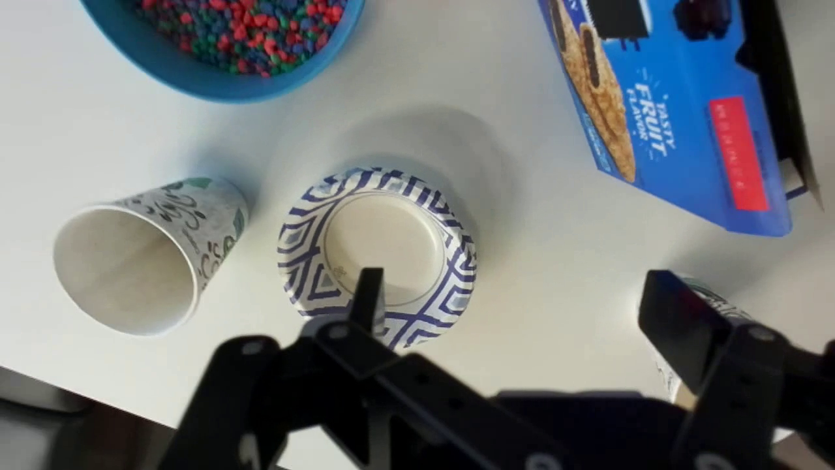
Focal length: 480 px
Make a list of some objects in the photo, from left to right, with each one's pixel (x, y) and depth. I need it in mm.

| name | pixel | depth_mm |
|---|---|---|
| patterned paper cup | [141, 264] | 343 |
| blue bowl | [162, 59] | 297 |
| colorful candy | [263, 38] | 302 |
| patterned paper bowl | [355, 219] | 386 |
| blue snack box | [693, 105] | 200 |

